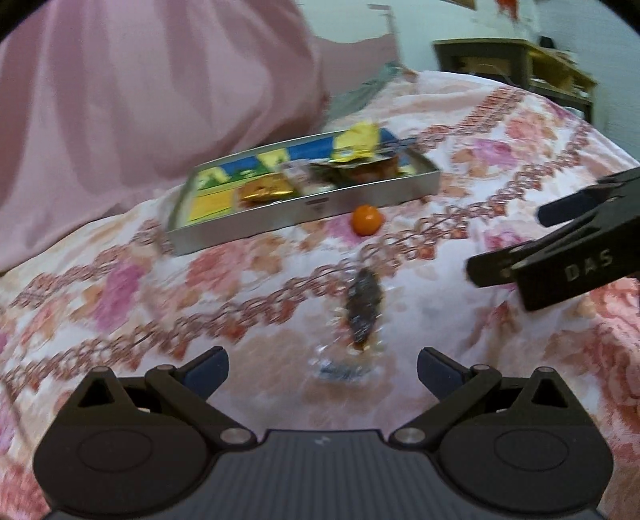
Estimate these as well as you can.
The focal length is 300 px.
the small orange est. width ... 0.036 meters
point-to-point distance the small orange seen at [367, 219]–the floral bedspread seen at [110, 297] ... 0.290 meters
sensor-to-small orange distance ... 0.305 meters
